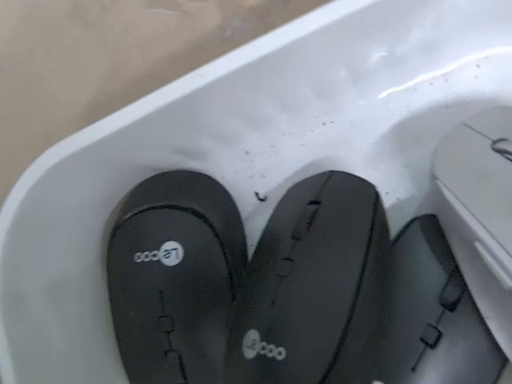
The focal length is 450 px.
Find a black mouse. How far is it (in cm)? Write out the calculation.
Position in the image: (311, 296)
Edge pixels: (235, 301), (376, 328)
Span in pixels = √((376 − 235)² + (328 − 301)²) = 144 px
True span ≈ 5.2 cm
Depth = focal length × true span ÷ span in pixels = 450 × 5.2 ÷ 144 = 16.2 cm
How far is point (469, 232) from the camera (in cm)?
15.2
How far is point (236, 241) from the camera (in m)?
0.182
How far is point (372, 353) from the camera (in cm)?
16.0
